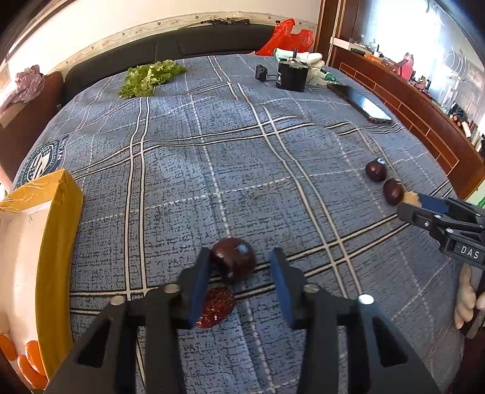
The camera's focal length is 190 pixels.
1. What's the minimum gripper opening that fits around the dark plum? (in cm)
Roughly 2.7 cm
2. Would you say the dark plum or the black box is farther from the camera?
The black box
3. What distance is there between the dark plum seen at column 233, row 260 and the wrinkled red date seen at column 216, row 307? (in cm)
Roughly 3.0 cm
